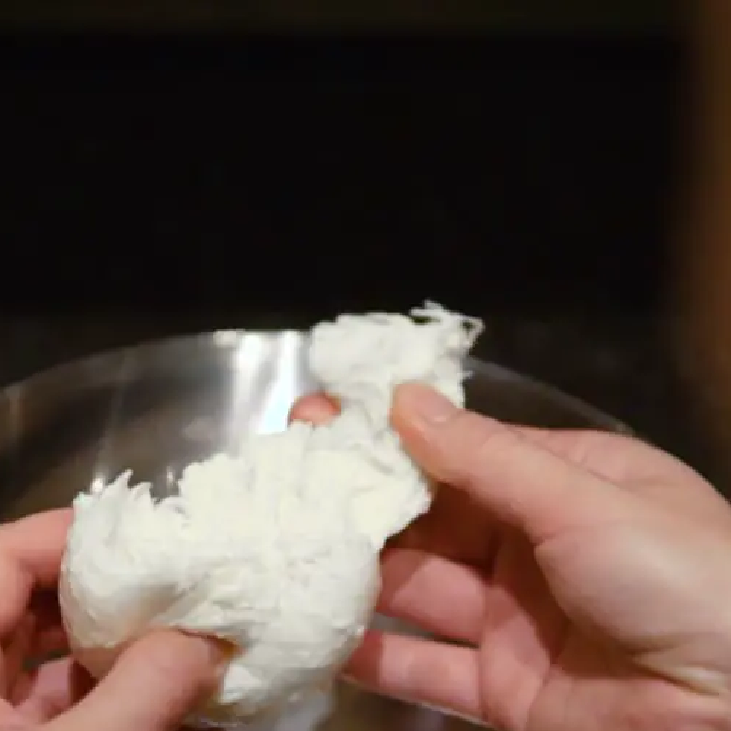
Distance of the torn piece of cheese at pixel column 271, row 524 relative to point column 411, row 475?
roughly 0.049 m
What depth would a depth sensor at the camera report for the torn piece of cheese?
roughly 0.639 m
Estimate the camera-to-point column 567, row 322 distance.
roughly 0.898 m
